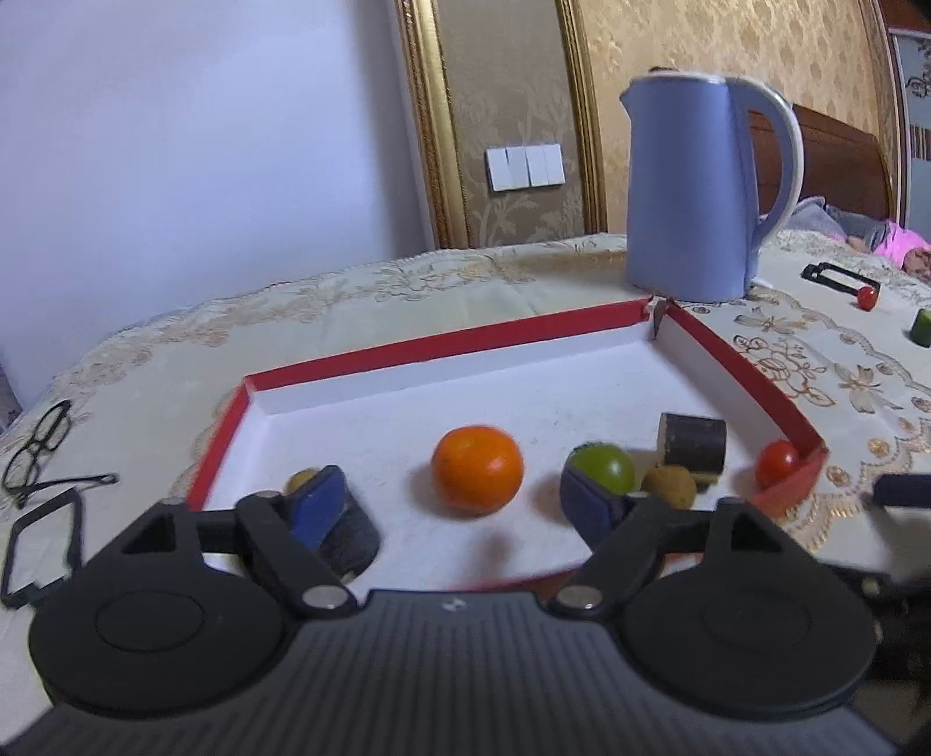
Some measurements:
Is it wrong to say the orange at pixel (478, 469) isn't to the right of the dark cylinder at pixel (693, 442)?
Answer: no
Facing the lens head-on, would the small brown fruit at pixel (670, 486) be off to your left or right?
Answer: left
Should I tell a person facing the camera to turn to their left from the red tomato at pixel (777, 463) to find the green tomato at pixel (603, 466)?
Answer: no
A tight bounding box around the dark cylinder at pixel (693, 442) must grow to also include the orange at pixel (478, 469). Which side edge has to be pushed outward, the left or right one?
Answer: left
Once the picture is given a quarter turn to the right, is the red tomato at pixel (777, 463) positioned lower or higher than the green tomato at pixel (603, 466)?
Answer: lower
